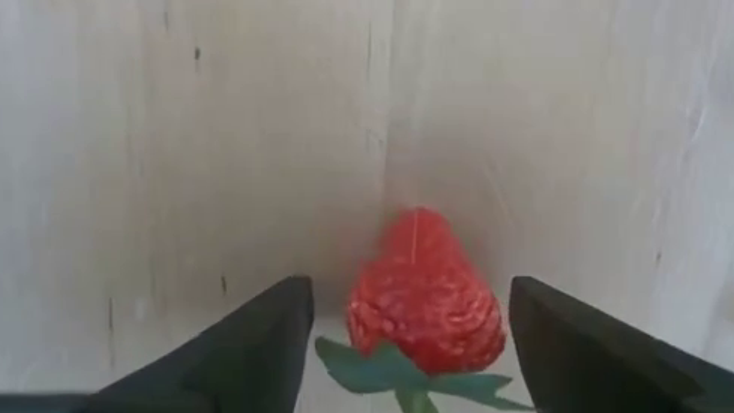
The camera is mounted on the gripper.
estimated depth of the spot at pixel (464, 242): 112mm
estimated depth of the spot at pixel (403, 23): 99mm
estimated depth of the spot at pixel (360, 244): 108mm
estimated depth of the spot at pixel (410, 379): 87mm
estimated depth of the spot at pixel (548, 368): 87mm
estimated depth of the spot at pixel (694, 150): 118mm
